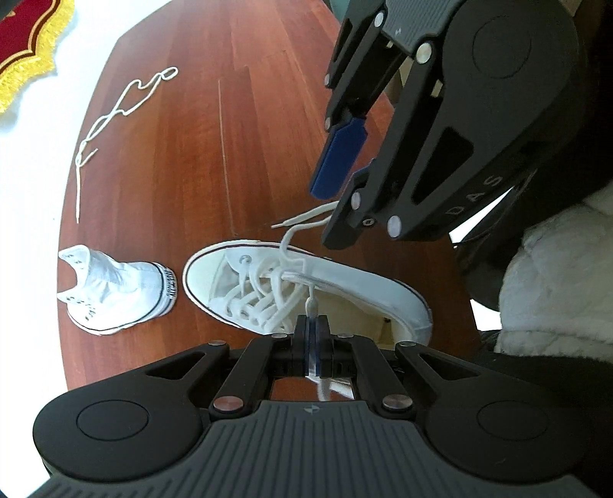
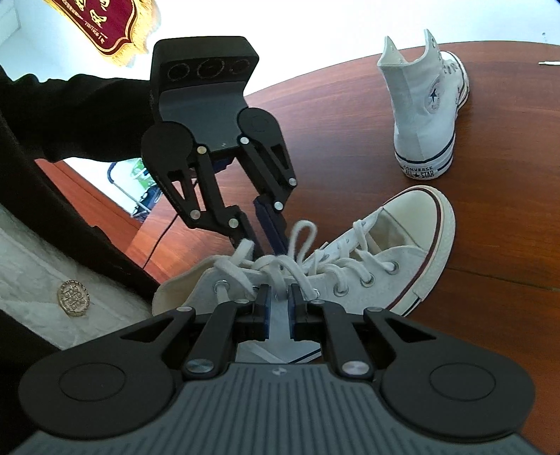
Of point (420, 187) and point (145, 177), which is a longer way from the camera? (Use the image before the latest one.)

point (145, 177)

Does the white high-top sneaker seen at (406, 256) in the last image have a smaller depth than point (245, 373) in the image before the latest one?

no

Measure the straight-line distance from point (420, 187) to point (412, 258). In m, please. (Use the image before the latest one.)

0.206

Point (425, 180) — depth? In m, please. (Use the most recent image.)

0.255

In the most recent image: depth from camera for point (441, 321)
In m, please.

0.171

